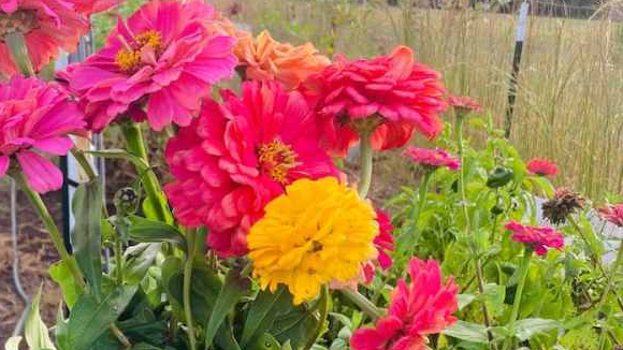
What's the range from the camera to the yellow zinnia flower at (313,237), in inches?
26.0

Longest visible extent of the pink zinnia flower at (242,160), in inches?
4.1

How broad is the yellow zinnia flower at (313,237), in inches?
3.0

